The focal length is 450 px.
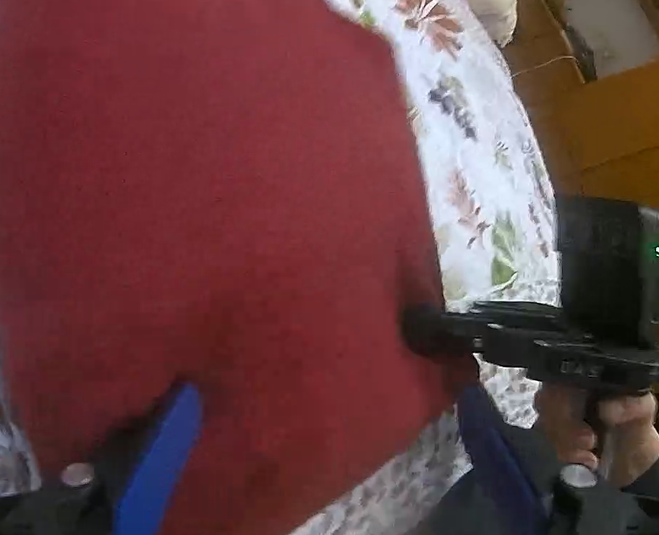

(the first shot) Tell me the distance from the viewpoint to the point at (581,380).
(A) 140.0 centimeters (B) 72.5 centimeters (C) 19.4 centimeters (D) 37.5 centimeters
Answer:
(C) 19.4 centimeters
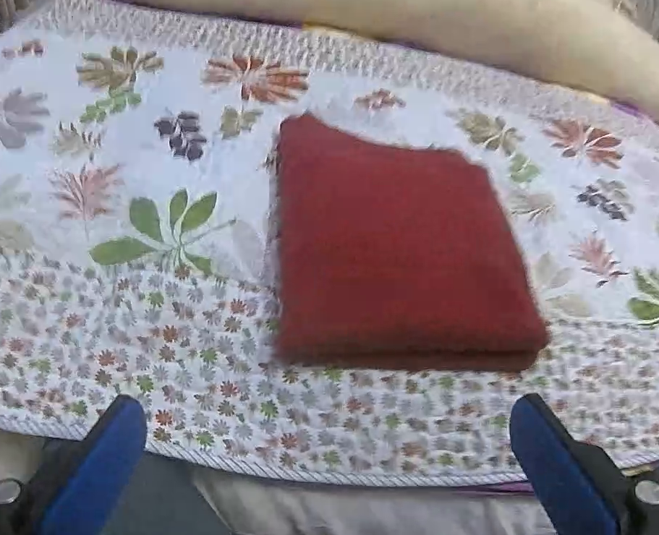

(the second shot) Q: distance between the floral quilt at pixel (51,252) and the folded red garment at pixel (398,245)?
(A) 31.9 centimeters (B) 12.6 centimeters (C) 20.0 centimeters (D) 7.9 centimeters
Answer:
(A) 31.9 centimeters
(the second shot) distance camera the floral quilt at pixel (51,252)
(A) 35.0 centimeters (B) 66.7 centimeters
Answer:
(A) 35.0 centimeters
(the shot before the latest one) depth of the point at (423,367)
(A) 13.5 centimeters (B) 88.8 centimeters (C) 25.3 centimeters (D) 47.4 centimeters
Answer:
(C) 25.3 centimeters
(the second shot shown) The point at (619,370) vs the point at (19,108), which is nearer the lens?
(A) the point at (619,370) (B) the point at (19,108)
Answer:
(A) the point at (619,370)
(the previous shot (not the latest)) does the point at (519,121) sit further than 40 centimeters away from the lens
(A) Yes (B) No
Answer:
(A) Yes
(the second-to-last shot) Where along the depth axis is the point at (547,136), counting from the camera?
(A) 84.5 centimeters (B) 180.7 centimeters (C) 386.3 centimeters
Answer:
(B) 180.7 centimeters
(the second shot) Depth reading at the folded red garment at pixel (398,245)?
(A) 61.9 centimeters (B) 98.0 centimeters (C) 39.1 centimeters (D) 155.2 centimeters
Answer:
(C) 39.1 centimeters
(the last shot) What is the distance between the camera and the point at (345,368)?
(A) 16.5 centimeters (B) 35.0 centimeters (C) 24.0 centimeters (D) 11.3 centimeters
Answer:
(B) 35.0 centimeters
